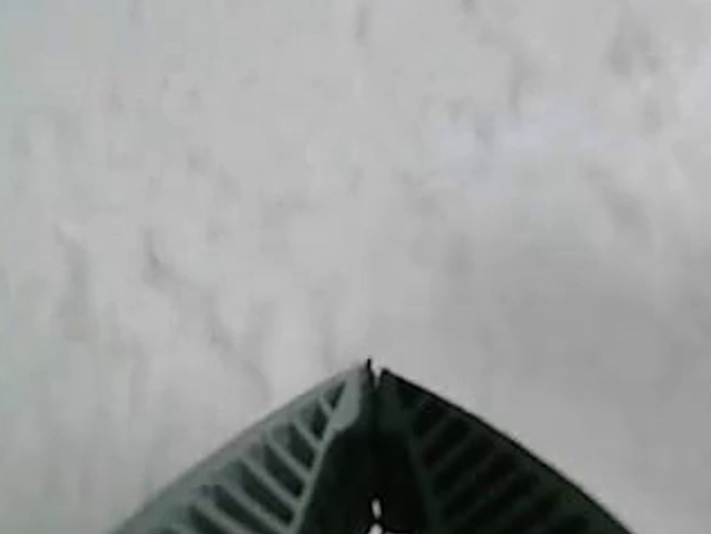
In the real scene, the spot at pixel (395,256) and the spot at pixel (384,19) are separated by 6.5 cm, point to point.
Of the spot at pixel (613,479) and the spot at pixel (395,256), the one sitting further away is the spot at pixel (395,256).
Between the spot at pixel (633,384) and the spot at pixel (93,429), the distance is 12.1 cm.
